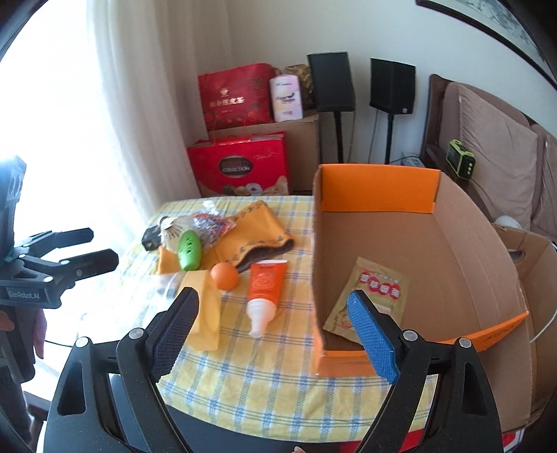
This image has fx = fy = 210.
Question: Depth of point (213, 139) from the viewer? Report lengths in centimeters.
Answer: I'd say 66.8 centimeters.

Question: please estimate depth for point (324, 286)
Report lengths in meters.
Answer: I'd say 0.266 meters.

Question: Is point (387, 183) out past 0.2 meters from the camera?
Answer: Yes

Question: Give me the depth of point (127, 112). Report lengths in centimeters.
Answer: Its depth is about 34.9 centimeters.

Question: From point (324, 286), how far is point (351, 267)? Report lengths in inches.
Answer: Around 2.1 inches, point to point.

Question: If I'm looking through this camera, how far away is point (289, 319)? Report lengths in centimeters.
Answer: Point (289, 319) sits about 24.5 centimeters away.

